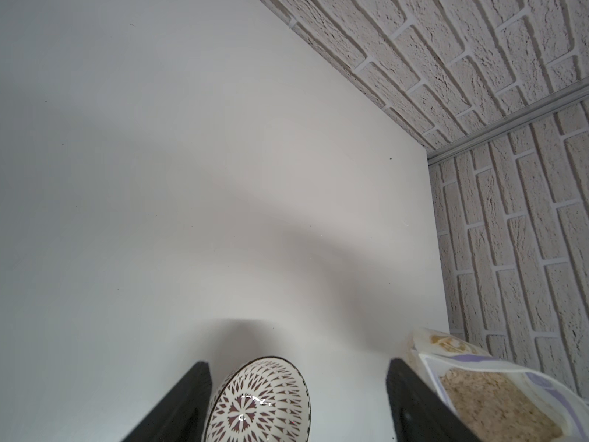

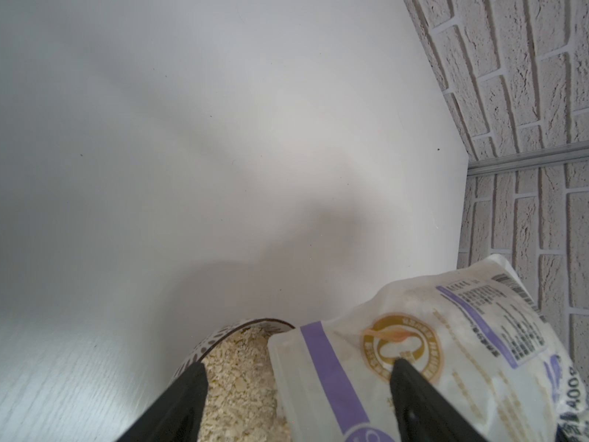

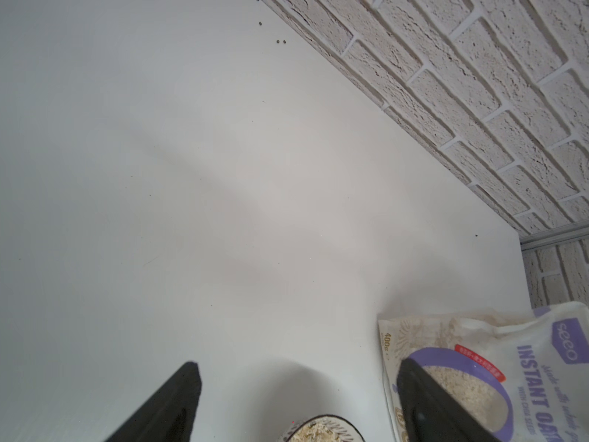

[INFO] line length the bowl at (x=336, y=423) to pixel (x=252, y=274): 15.6 cm
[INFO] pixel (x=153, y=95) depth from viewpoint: 29.8 cm
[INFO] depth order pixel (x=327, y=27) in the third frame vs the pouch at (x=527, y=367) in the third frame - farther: pixel (x=327, y=27) in the third frame
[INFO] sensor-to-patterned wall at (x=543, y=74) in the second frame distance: 47.5 cm
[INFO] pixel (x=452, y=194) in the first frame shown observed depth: 75.2 cm
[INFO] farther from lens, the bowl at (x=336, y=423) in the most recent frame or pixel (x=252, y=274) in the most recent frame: pixel (x=252, y=274) in the most recent frame
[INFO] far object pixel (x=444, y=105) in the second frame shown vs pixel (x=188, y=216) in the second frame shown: pixel (x=444, y=105) in the second frame shown
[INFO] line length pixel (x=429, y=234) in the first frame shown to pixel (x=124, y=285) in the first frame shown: 66.8 cm
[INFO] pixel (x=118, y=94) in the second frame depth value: 16.0 cm
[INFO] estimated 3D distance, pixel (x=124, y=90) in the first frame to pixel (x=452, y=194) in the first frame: 82.6 cm
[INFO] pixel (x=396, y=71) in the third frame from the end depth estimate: 55.9 cm
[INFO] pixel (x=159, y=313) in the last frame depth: 22.9 cm
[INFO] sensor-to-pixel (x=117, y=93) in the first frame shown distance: 27.3 cm
